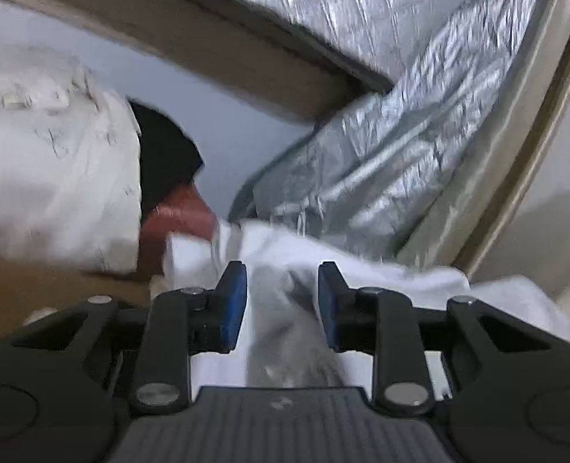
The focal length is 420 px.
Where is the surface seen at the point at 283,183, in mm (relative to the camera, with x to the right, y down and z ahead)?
(-4, -106, 945)

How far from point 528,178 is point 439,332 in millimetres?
1185

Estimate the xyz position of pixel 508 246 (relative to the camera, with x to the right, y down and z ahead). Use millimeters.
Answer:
(699, 57, 1206)

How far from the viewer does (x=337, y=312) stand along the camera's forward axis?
109 millimetres

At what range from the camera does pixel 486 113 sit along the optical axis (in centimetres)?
95.3

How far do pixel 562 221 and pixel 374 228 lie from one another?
62.3 centimetres

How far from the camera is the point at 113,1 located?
58.3 cm

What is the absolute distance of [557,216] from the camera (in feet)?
3.62

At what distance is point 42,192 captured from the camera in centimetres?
39.2

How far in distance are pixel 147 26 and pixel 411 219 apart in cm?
75.7

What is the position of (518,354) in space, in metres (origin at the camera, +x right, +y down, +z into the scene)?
(0.045, 0.024, 0.071)

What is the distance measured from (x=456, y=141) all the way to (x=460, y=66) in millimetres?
189

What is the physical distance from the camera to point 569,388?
0.06 metres

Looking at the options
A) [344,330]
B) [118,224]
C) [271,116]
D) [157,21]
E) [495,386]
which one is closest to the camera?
[495,386]

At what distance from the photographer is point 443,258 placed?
109.1 centimetres

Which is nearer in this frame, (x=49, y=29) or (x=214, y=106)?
(x=49, y=29)

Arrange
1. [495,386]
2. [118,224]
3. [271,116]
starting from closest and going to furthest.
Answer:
[495,386] → [118,224] → [271,116]

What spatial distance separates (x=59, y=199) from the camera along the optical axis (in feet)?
1.33

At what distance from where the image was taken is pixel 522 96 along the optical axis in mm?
921

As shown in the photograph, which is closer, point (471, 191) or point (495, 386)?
point (495, 386)

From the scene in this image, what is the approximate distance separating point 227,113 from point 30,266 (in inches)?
21.73

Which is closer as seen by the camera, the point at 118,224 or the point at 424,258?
the point at 118,224

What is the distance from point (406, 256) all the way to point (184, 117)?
667mm
